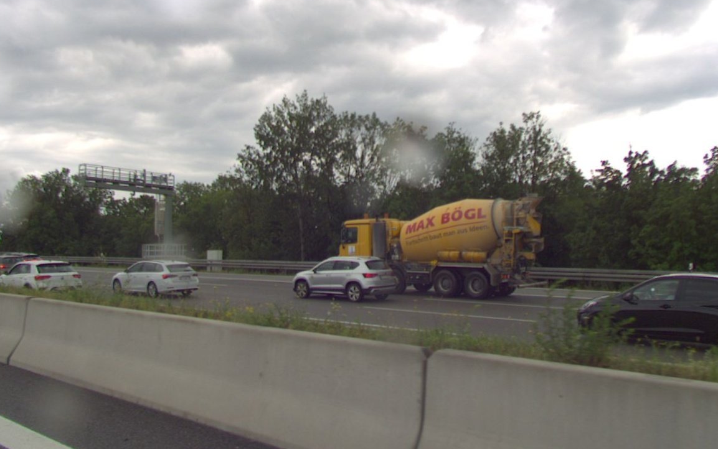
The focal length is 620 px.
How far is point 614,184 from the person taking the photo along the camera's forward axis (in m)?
61.0

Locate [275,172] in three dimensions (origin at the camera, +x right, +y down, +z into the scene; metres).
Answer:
(-9.22, -5.52, 68.35)

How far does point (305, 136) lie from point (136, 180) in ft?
71.6

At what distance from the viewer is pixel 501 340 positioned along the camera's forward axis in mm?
13380

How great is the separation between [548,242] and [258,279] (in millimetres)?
18052

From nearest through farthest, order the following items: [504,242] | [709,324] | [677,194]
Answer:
1. [709,324]
2. [504,242]
3. [677,194]

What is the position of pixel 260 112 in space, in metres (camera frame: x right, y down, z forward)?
(-10.96, -12.08, 68.83)

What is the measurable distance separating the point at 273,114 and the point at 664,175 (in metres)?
42.1

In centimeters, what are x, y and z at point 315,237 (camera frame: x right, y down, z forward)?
(-522, 149, 7415)

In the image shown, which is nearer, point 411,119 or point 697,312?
point 697,312

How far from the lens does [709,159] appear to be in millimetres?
54600

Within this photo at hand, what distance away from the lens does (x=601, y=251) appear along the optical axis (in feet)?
205

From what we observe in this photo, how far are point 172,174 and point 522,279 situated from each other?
3919cm

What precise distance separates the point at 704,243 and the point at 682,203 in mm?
4149

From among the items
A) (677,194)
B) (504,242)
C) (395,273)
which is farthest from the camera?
(677,194)

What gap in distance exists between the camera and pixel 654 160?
61821mm

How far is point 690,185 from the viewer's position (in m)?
55.5

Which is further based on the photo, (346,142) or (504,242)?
(346,142)

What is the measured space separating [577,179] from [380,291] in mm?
62281

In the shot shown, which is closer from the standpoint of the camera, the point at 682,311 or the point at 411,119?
the point at 682,311

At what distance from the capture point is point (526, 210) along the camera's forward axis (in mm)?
22705

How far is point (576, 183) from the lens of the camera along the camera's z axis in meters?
76.2

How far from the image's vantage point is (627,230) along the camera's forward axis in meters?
57.8
